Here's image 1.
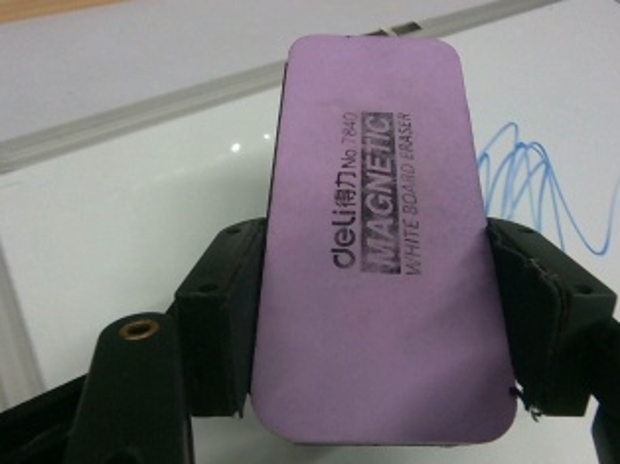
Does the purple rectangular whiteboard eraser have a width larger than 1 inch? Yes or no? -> yes
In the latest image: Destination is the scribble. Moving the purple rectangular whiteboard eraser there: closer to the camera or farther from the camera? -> farther
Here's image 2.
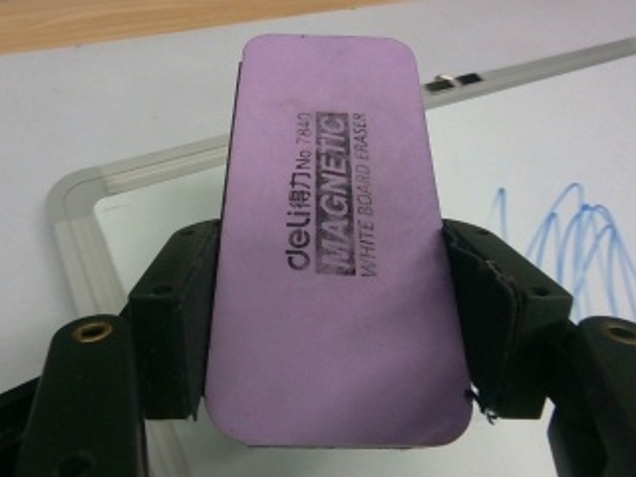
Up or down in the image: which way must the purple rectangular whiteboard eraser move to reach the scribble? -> up
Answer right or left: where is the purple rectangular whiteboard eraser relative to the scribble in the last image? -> left
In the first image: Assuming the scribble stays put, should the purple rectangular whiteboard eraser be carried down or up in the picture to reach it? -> up
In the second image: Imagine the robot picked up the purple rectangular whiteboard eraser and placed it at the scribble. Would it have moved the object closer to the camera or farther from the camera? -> farther
